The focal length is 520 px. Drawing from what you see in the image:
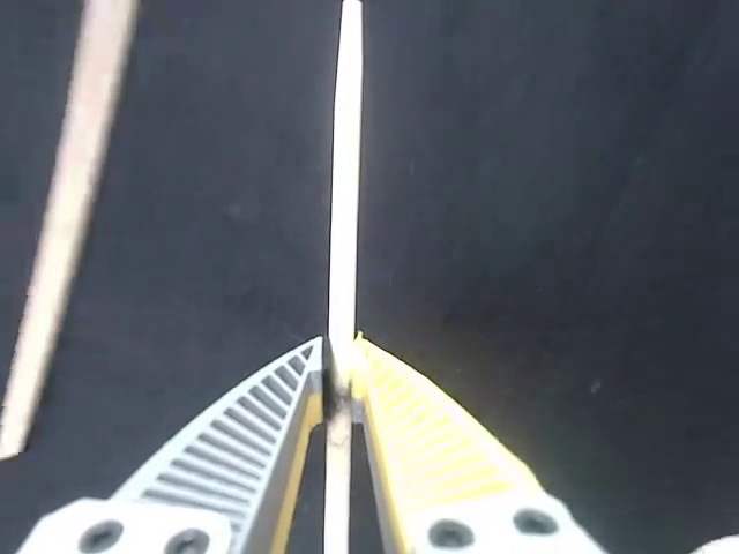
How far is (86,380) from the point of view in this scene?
0.677ft

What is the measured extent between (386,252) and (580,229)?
73mm

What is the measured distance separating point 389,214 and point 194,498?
0.445ft

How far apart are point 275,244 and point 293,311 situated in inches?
1.06

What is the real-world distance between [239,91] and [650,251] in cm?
16.6

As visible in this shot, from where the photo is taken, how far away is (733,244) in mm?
197

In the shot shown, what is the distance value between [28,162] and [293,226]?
4.11 inches

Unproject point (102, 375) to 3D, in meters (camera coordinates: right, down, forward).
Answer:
(-0.100, 0.041, 0.206)

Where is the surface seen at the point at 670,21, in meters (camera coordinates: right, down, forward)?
(0.114, -0.091, 0.190)

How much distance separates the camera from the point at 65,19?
0.645 ft

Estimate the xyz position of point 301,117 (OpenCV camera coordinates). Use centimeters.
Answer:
(-2.1, -5.8, 19.8)

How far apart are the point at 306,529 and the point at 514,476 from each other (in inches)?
5.17

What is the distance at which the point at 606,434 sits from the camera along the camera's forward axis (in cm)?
20.4

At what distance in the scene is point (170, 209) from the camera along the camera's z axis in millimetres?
202

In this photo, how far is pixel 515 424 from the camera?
0.205 m

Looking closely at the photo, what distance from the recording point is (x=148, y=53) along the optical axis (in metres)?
0.197

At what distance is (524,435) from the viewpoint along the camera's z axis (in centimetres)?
20.5

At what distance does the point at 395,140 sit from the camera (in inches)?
7.77
